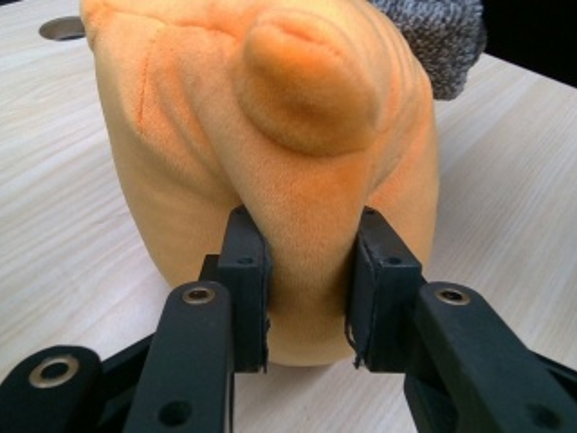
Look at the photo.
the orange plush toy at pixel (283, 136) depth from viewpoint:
8.1 centimetres
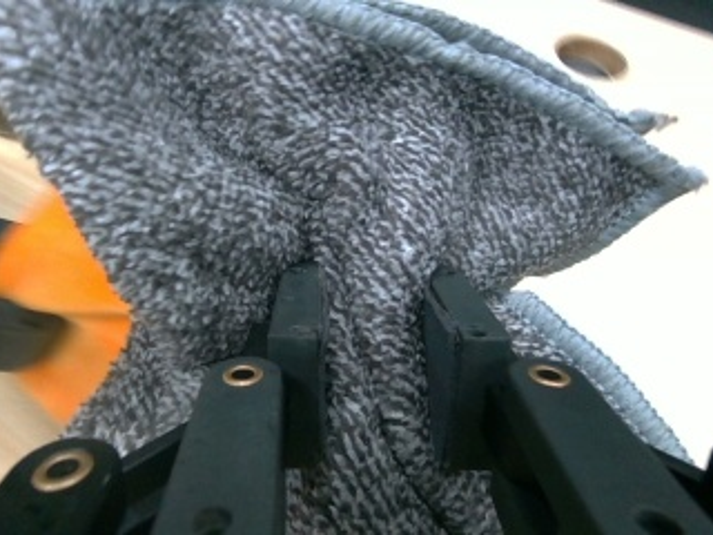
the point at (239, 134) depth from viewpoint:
8.5 centimetres
